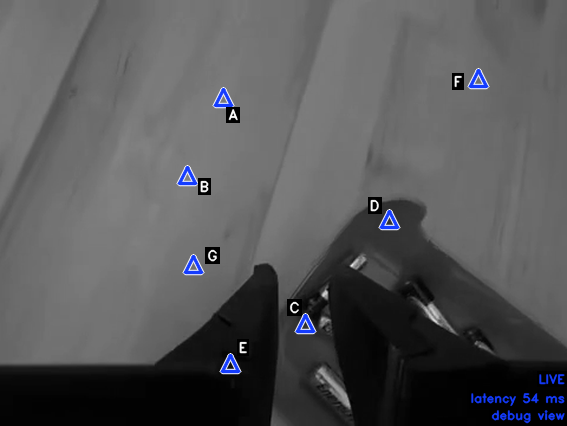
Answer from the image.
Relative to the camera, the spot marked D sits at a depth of 0.177 m.
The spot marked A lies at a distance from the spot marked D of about 0.120 m.
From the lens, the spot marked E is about 0.056 m away.
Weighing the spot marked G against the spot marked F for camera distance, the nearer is the spot marked G.
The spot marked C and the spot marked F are 0.188 m apart.
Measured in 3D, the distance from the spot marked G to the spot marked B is 0.050 m.
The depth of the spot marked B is 0.212 m.
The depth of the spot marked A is 0.226 m.
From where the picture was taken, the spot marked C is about 0.197 m away.
